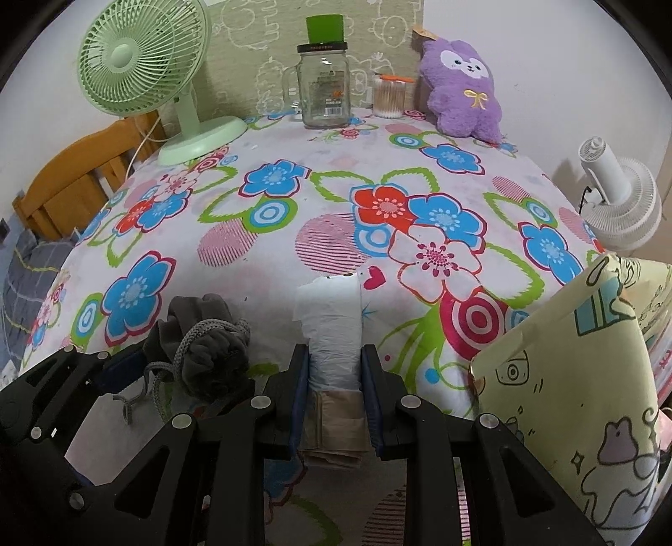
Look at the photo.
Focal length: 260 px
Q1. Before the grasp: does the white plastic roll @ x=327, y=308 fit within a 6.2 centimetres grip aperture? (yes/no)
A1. yes

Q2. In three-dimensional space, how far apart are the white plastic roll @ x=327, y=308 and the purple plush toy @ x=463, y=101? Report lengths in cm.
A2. Somewhere around 38.7 centimetres.

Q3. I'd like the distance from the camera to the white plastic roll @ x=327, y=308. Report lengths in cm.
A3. Depth: 12.2 centimetres.

